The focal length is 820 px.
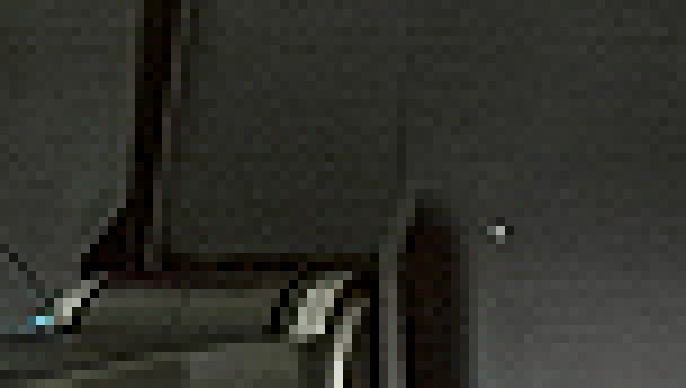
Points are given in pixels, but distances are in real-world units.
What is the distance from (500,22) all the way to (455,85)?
41mm

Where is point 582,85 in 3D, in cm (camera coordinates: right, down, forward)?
(12.0, -5.5, 43.4)

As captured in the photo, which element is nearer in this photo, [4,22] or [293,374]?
[293,374]

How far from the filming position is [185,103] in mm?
579

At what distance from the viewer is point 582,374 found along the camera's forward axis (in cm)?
41.3

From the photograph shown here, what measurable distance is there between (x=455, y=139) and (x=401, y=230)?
0.201 feet

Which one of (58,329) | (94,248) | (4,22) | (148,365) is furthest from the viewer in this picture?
(4,22)

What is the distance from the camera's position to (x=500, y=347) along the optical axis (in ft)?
1.39

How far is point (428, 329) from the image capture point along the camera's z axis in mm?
432

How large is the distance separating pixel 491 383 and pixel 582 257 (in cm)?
7.8

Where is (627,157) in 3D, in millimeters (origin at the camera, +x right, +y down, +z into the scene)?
(139, -18, 424)

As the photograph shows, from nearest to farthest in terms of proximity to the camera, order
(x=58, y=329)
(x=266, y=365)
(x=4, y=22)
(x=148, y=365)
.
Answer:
(x=148, y=365), (x=266, y=365), (x=58, y=329), (x=4, y=22)

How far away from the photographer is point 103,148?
0.55 meters

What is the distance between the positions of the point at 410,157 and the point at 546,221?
0.08 m

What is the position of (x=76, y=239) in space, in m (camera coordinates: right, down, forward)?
(-0.183, 0.031, 0.546)

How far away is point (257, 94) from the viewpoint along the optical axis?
556mm

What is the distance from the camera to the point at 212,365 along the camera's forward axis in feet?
1.06

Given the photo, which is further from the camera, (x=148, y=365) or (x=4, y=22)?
(x=4, y=22)

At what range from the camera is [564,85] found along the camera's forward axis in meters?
0.44

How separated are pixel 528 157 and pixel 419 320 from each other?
101mm

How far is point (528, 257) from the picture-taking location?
42.7cm

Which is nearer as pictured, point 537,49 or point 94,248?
point 537,49

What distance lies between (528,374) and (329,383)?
109mm
